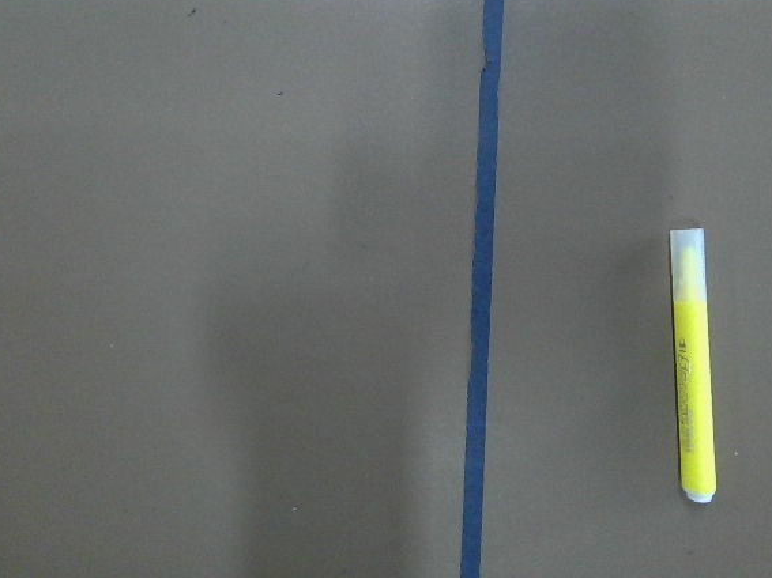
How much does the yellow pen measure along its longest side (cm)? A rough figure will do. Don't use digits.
thirteen centimetres

